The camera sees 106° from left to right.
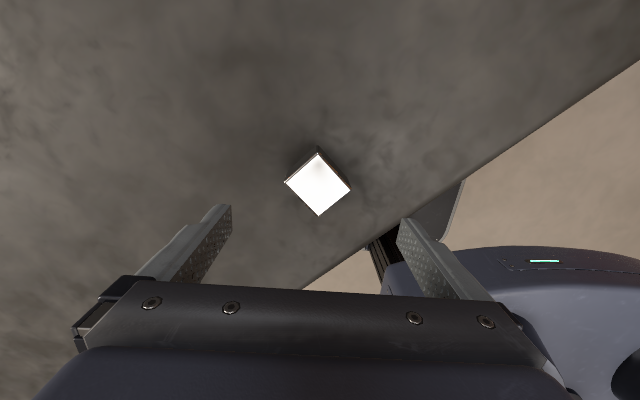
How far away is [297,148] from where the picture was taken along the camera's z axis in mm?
258

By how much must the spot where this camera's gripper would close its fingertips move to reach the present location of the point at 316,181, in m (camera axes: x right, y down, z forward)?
(-0.001, -0.034, 0.069)

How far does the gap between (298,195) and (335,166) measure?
0.159ft

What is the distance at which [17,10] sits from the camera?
20.9cm

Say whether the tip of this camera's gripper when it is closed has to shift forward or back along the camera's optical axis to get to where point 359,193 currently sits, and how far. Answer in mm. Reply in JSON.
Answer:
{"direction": "forward", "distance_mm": 115}

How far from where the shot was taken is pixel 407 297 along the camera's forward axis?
7.5 cm

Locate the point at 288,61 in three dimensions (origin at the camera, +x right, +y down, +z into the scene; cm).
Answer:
(-2.9, -12.9, 22.7)

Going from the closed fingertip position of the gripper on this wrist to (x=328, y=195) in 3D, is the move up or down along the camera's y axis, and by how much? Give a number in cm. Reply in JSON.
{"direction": "up", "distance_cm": 2.1}

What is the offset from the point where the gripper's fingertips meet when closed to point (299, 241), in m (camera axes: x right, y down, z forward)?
(-0.023, 0.035, 0.138)

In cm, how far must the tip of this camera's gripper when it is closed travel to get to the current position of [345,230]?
13.9

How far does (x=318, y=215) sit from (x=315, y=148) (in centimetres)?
6.7

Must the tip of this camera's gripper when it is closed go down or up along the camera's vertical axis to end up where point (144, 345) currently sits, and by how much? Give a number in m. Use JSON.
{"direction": "down", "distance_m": 0.017}

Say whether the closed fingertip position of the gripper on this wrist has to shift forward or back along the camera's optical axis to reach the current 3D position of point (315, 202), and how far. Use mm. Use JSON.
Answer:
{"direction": "forward", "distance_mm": 77}

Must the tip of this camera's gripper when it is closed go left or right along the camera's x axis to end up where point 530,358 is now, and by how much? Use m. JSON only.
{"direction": "right", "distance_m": 0.054}

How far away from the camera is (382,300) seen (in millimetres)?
73

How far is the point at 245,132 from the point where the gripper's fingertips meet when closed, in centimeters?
14.3

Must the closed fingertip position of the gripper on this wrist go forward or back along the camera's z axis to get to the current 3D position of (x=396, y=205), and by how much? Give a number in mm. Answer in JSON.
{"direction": "forward", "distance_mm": 122}

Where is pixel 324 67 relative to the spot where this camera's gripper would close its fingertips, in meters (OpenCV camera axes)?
(0.006, -0.141, 0.066)

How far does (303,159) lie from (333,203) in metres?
0.05

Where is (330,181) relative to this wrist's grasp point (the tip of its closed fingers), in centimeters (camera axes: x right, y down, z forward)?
(1.2, -3.4, 6.9)
